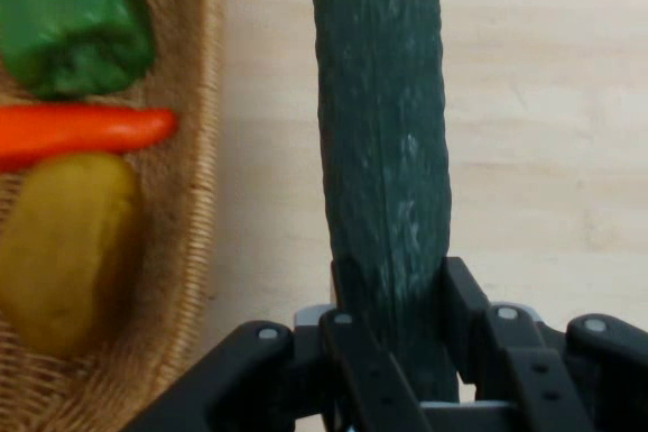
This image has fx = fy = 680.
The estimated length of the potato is 0.090 m.
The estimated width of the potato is 0.059 m.
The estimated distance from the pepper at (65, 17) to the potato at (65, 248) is 0.102 m.
